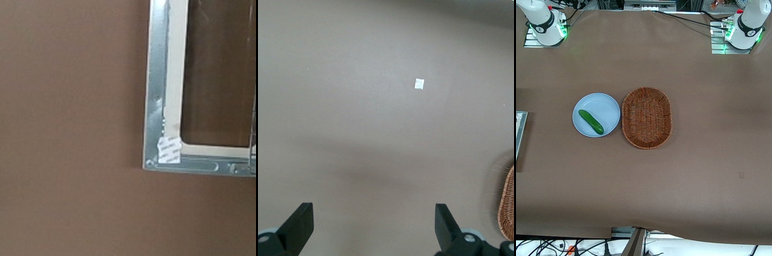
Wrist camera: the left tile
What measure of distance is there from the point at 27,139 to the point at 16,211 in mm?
96

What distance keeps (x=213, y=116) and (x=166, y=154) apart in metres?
0.078

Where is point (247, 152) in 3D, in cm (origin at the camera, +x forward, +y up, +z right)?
(52.9, -2.8, 13.5)

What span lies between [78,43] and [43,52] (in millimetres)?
43

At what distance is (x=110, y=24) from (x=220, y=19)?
0.414 feet

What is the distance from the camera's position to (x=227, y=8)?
52.6cm

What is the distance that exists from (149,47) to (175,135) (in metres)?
0.104

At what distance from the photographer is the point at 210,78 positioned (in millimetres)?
548

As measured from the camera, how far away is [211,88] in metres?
0.550

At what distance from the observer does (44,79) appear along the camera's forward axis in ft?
1.831

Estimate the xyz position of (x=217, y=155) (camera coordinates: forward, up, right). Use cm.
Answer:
(53.1, -3.1, 10.2)

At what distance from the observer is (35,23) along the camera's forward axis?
1.777 feet

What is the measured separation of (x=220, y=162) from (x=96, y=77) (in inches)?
6.83

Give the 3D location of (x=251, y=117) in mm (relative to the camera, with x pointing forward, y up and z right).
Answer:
(553, 13, 148)

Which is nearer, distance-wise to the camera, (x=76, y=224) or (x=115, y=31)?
(x=115, y=31)

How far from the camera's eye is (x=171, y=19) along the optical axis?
0.496 metres

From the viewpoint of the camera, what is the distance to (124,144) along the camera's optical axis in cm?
57.4

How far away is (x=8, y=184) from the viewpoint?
1.951 ft

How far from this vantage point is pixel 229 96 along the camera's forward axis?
552 millimetres
